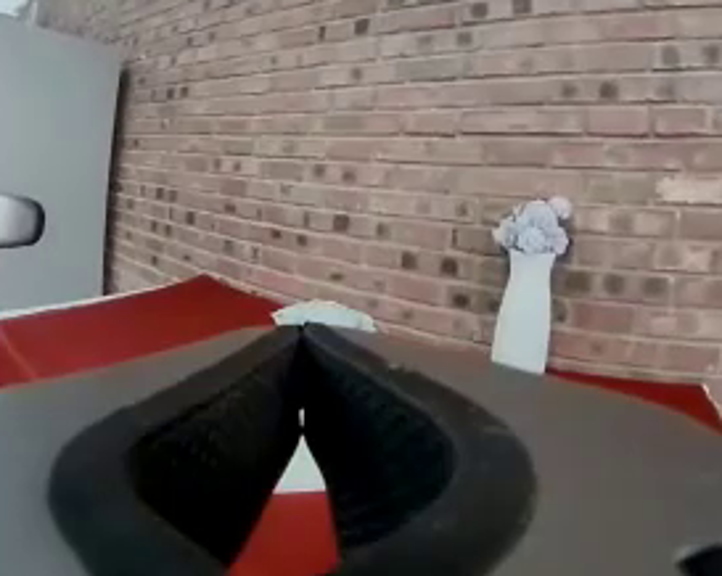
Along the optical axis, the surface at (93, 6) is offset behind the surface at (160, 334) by 0.541 metres.
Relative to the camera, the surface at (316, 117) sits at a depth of 0.894 metres.
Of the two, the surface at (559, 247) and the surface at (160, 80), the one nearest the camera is the surface at (559, 247).
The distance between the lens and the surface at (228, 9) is 0.942 metres.
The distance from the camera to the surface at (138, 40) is 1.169 metres.
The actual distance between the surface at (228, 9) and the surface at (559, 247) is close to 1.088 metres.
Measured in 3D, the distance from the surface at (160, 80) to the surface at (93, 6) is 0.837 metres.
